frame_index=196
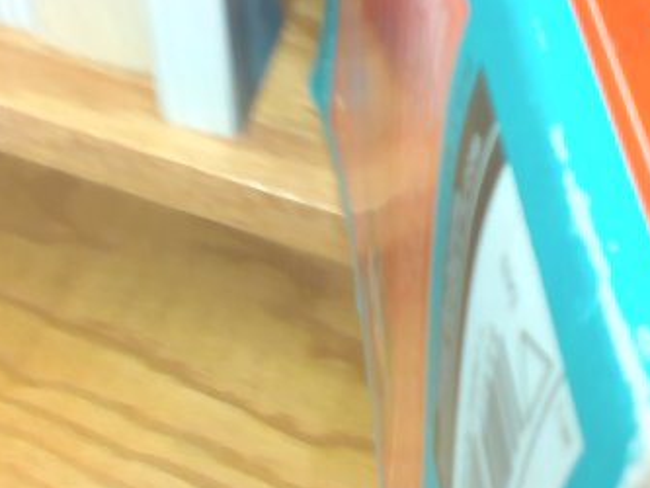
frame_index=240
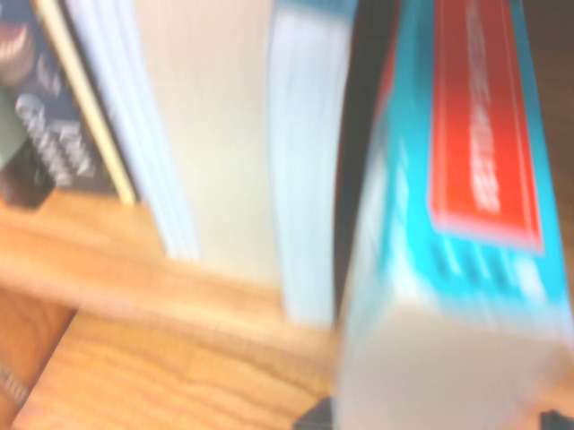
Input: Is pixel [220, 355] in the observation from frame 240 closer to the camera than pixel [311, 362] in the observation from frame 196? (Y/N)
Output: Y
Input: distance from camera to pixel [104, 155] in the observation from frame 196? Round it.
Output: 28 centimeters
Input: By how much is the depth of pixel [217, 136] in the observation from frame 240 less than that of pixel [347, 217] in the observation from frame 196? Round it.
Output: 10 centimeters
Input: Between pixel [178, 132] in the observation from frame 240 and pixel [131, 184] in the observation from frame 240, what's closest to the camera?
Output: pixel [178, 132] in the observation from frame 240
